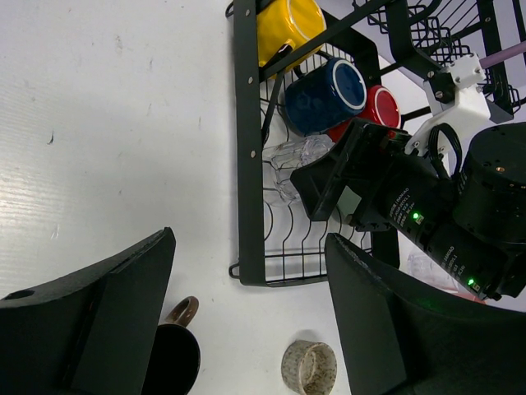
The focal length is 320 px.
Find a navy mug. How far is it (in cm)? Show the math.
Pixel: (327, 96)
Endpoints: (287, 115), (362, 77)
Span in pixels = √((362 - 287)² + (115 - 77)²) = 84 px
True span ≈ 11.5 cm
Distance from the camera = focal length · true span / span in pixels = 320 · 11.5 / 84 = 43.8 cm
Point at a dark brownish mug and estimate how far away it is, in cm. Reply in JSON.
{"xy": [174, 362], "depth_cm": 28.2}
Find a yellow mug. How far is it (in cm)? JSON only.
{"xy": [291, 22], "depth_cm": 37.6}
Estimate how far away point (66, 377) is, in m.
0.07
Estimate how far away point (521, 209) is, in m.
0.18
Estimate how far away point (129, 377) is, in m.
0.10
